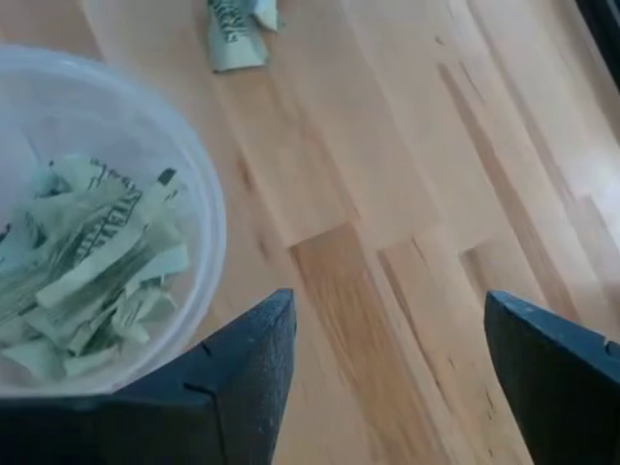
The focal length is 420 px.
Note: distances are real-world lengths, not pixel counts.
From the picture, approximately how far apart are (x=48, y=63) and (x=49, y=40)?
13 millimetres

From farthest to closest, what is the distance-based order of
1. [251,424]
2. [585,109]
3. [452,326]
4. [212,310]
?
[585,109], [452,326], [212,310], [251,424]

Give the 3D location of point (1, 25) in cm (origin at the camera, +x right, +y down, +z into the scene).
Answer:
(-14.3, -9.7, 21.2)

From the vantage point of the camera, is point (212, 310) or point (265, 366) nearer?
point (265, 366)

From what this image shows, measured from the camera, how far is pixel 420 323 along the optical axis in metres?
0.227

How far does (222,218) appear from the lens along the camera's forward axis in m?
0.216

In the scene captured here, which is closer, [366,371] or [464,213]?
[366,371]

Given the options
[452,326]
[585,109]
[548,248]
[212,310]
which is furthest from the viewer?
[585,109]

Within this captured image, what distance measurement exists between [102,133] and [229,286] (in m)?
0.095

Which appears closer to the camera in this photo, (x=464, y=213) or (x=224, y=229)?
(x=224, y=229)

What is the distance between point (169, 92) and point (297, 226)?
0.310 feet

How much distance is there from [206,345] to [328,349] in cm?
14.7

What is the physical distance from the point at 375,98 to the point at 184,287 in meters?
0.149

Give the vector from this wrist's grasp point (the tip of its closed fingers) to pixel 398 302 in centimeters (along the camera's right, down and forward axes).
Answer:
(2.6, 2.0, 11.9)

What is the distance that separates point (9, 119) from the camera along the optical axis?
20.6cm

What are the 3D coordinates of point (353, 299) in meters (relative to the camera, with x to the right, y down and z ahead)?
(0.024, 0.035, 0.222)

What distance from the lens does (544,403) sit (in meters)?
0.074

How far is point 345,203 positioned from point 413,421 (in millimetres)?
123

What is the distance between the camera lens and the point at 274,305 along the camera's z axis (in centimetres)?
9.7

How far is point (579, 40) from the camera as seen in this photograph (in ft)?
0.938

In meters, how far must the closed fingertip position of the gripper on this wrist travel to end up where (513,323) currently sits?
0.031

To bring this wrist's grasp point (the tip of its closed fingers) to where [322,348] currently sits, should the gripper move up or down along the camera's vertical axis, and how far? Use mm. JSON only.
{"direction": "down", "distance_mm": 40}

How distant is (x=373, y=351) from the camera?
0.719ft

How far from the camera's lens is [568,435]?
67 millimetres

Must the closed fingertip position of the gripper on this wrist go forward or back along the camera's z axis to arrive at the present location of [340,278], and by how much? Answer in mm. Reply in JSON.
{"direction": "forward", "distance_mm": 115}

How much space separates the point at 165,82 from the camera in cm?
22.3

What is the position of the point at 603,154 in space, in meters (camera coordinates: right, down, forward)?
(0.208, -0.055, 0.273)
